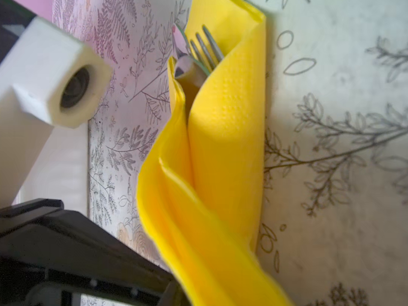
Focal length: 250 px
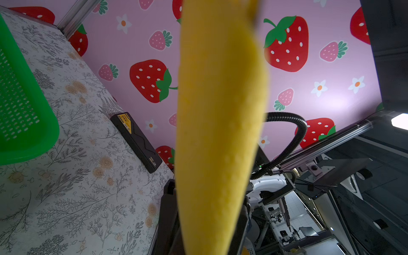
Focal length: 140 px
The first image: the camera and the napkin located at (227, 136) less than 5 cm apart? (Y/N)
N
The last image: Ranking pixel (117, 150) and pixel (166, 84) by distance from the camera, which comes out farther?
Pixel (166, 84)
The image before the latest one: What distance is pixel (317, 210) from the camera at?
Roughly 7.5 cm
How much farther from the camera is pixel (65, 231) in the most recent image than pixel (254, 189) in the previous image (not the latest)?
17.8 cm
